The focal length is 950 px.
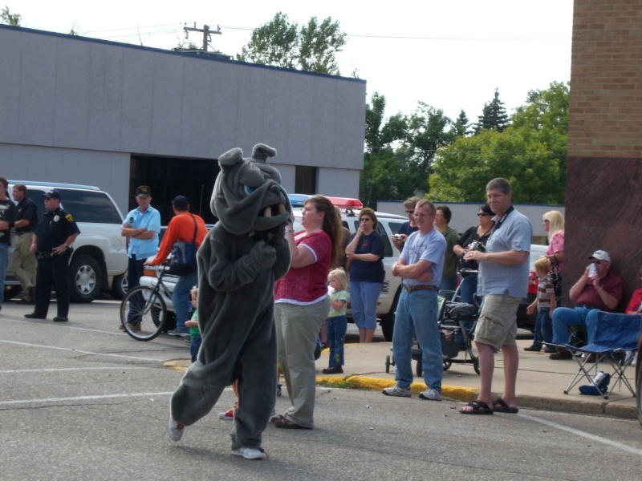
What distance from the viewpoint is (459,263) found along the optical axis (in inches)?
502

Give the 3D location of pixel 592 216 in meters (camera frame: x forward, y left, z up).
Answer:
(12.09, -3.45, 0.31)

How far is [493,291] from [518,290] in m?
0.21

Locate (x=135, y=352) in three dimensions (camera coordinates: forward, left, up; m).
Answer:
(11.59, 2.26, -1.36)

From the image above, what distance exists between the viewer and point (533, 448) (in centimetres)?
685

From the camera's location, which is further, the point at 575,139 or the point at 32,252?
the point at 32,252

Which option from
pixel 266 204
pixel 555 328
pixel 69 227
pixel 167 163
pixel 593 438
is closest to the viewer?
pixel 266 204

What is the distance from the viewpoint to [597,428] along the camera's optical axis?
26.3 ft

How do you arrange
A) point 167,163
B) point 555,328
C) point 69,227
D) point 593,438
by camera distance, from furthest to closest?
point 167,163, point 69,227, point 555,328, point 593,438

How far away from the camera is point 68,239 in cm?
1402

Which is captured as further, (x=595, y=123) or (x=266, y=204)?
(x=595, y=123)

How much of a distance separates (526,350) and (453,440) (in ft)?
21.0

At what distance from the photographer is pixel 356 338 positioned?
14.8 metres

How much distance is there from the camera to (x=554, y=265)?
502 inches

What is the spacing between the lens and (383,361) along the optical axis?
11109 millimetres

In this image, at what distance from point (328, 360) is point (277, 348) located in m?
4.72

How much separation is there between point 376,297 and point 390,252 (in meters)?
1.92

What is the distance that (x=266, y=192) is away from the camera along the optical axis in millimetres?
6020

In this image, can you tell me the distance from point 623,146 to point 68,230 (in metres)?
7.85

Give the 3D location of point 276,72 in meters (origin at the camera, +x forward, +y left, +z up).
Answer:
(30.78, 1.44, 5.44)

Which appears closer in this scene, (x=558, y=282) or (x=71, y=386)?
(x=71, y=386)

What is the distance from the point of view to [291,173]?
31688 millimetres

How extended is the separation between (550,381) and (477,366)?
33.0 inches
